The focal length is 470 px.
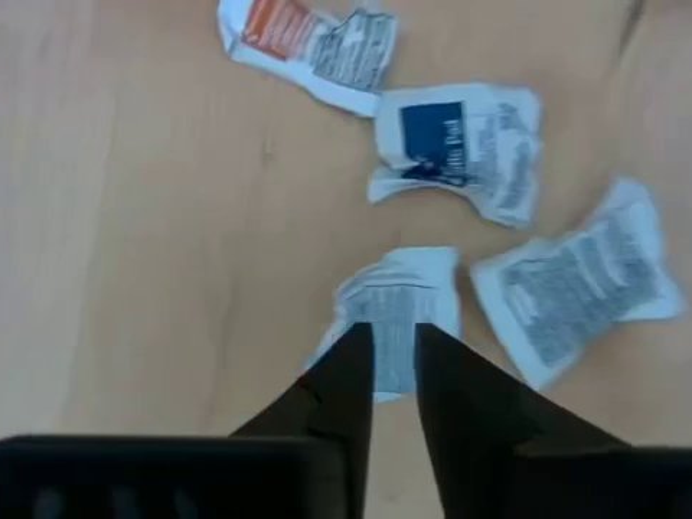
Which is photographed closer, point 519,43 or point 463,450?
point 463,450

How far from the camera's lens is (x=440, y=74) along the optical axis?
13.5cm

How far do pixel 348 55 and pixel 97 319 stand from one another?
0.110 m

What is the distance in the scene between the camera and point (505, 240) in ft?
0.451

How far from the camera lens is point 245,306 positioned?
0.140m

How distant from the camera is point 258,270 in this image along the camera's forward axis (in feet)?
0.457

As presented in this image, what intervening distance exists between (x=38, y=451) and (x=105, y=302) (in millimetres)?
120

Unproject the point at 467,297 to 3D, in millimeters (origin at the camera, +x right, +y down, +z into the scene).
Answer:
(36, 11, 139)

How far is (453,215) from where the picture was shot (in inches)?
5.45

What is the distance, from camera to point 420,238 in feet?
0.457

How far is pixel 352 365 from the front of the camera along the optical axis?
8.3 cm

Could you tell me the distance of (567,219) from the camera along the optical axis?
0.437 feet

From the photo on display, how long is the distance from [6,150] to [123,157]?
38 mm

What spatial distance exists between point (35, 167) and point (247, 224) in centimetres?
6.9

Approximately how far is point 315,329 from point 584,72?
10.7cm

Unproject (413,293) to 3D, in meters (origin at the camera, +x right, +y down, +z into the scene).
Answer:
(0.019, 0.010, 0.135)

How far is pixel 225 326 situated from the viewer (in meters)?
0.140

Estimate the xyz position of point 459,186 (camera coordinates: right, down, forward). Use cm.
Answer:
(3.3, -2.1, 13.7)

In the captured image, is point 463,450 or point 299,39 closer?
point 463,450

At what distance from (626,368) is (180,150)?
14.5 cm

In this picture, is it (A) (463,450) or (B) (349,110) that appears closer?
(A) (463,450)
